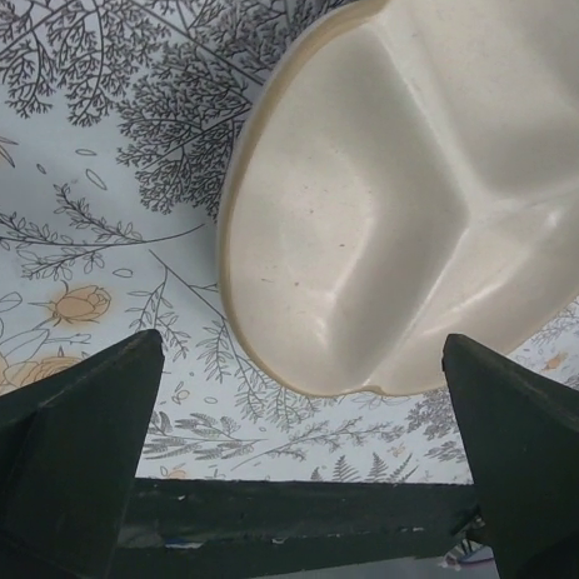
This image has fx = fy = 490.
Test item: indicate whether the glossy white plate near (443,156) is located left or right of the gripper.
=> Looks like right.
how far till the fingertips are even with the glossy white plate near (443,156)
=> Estimated 61 mm.
